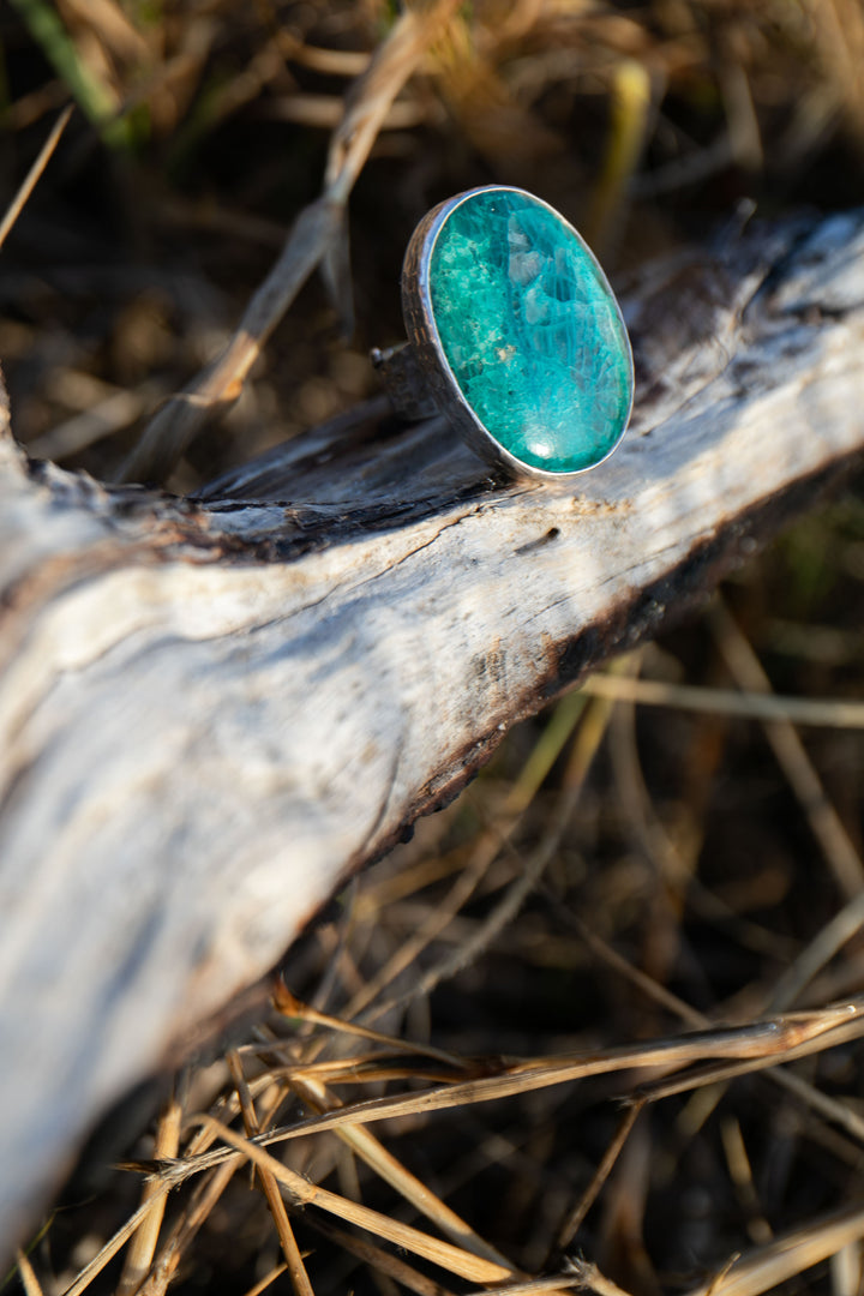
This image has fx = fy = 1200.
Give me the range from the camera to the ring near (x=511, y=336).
11 centimetres
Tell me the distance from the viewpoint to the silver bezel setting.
10 centimetres
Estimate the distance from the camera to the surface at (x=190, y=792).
8 centimetres
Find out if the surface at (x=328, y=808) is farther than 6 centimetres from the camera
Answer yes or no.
Yes
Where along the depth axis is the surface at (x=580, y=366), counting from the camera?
11 centimetres
